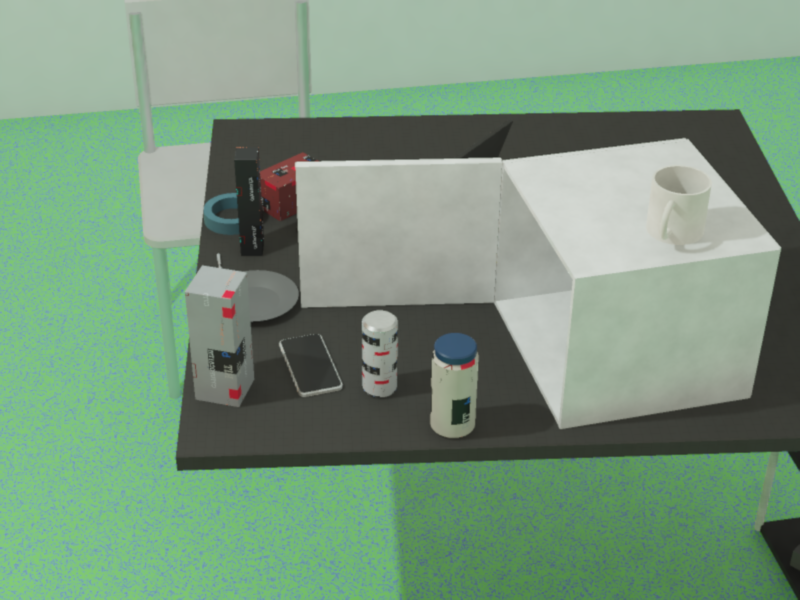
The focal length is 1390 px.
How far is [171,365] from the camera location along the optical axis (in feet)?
10.712

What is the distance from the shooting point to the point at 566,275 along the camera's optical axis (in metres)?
2.339

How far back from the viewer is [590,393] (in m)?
2.055

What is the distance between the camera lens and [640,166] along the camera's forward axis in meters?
2.173

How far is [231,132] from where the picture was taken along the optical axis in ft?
9.234

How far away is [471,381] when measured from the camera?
2004mm

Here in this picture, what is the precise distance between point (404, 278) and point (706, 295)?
0.528m

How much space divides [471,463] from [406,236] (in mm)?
1026

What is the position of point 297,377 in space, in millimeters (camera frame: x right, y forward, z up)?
(-160, 2163, -121)

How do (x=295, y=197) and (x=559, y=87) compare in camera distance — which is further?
(x=559, y=87)

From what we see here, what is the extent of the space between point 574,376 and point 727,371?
251mm

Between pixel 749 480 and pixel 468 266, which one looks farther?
pixel 749 480

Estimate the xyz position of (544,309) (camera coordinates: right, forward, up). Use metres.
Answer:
(0.241, 2.315, -0.016)

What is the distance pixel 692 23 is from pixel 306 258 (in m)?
2.844

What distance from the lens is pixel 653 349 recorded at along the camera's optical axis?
2035 mm

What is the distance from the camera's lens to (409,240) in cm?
225.6

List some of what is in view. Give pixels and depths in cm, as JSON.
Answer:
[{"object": "box", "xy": [220, 335], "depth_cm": 204.1}, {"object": "can", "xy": [379, 353], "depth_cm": 208.1}]

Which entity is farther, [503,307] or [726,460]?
[726,460]
